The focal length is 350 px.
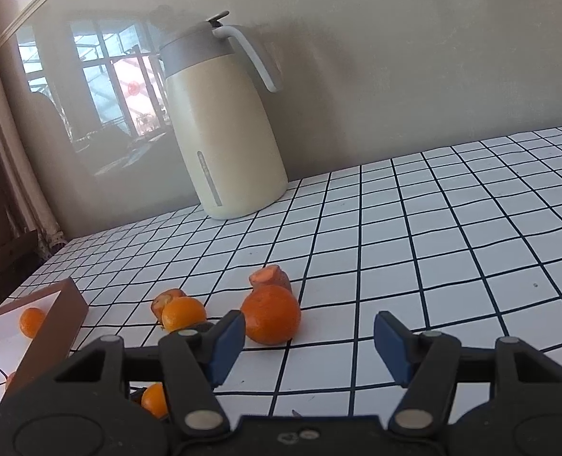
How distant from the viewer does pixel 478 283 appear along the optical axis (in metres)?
0.219

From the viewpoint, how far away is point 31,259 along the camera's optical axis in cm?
69.8

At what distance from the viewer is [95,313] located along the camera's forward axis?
1.214 ft

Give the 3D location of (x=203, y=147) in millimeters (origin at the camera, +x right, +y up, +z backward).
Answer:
(-102, 104, -449)

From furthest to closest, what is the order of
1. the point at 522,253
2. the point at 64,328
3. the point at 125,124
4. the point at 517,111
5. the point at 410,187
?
the point at 125,124 → the point at 517,111 → the point at 410,187 → the point at 64,328 → the point at 522,253

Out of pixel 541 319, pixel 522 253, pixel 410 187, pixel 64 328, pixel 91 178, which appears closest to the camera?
pixel 541 319

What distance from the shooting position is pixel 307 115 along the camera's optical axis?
1.759 feet

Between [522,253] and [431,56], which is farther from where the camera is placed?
[431,56]

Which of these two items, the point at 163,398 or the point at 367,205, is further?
the point at 367,205

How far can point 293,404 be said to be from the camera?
0.187 metres

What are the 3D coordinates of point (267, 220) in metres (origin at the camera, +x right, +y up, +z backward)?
(-0.017, 0.009, -0.446)

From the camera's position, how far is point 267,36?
0.494 m

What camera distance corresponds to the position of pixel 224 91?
429 mm

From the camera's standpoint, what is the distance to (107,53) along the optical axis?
1.833ft

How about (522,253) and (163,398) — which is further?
(522,253)

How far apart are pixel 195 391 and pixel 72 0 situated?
30.79 inches

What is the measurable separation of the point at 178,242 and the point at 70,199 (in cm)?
44.6

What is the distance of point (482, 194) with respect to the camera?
0.325 metres

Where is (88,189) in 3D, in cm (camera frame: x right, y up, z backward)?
(-42.7, 8.5, -70.5)

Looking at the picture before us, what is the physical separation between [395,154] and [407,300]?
1.156ft

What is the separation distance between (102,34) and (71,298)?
1.620 feet

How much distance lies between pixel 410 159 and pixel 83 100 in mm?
625

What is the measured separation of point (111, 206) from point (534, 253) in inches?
29.25
